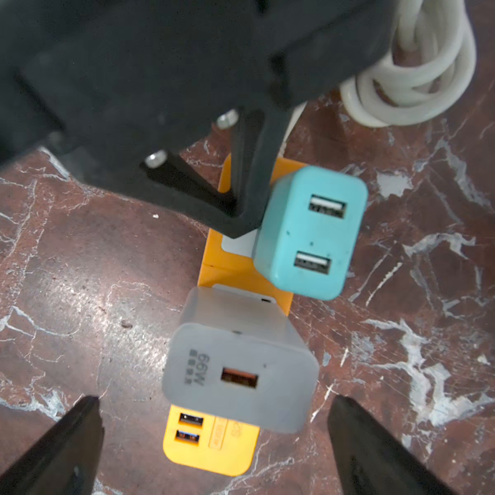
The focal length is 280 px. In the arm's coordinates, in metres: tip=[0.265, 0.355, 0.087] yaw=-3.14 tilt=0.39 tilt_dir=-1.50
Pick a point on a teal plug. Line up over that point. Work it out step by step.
Teal plug: pixel (316, 207)
Where the gripper would land: (217, 408)
Gap right in the picture ≈ 0.032 m
Gap up in the picture ≈ 0.064 m
Picture right, in the arm's axes = (cos(yaw), sin(yaw)) = (cos(-3.14), sin(-3.14)) = (-1.000, -0.002)
Picture up, in the arm's axes = (-sin(yaw), cos(yaw)) = (0.002, -1.000)
Move = gap right · picture right + gap up · picture up = 0.032 · (-1.000, -0.002) + 0.064 · (0.002, -1.000) = (-0.032, -0.064) m
Goal = tip + move = (0.265, 0.355) + (-0.032, -0.064) = (0.233, 0.291) m
Distance to move = √((-0.032)² + (-0.064)²) = 0.072 m
Lined up before the move (within 0.02 m)? 0.072 ≥ 0.02, so no
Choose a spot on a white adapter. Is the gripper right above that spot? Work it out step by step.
White adapter: pixel (242, 365)
Where the gripper would land: (217, 408)
Gap right in the picture ≈ 0.008 m
Gap up in the picture ≈ 0.015 m
Picture right, in the arm's axes = (cos(yaw), sin(yaw)) = (cos(-3.14), sin(-3.14)) = (-1.000, -0.002)
Picture up, in the arm's axes = (-sin(yaw), cos(yaw)) = (0.002, -1.000)
Move = gap right · picture right + gap up · picture up = 0.008 · (-1.000, -0.002) + 0.015 · (0.002, -1.000) = (-0.008, -0.015) m
Goal = tip + move = (0.265, 0.355) + (-0.008, -0.015) = (0.257, 0.340) m
Distance to move = √((-0.008)² + (-0.015)²) = 0.017 m
Lined up (within 0.02 m)? 0.017 < 0.02, so yes
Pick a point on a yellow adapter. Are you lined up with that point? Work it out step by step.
Yellow adapter: pixel (209, 442)
Where the gripper would land: (217, 408)
Gap right in the picture ≈ -0.005 m
Gap up in the picture ≈ -0.049 m
Picture right, in the arm's axes = (cos(yaw), sin(yaw)) = (cos(-3.14), sin(-3.14)) = (-1.000, -0.002)
Picture up, in the arm's axes = (-sin(yaw), cos(yaw)) = (0.002, -1.000)
Move = gap right · picture right + gap up · picture up = -0.005 · (-1.000, -0.002) + (-0.049) · (0.002, -1.000) = (0.005, 0.049) m
Goal = tip + move = (0.265, 0.355) + (0.005, 0.049) = (0.270, 0.404) m
Distance to move = √(0.005² + 0.049²) = 0.049 m
Lined up (within 0.02 m)? 0.049 ≥ 0.02, so no
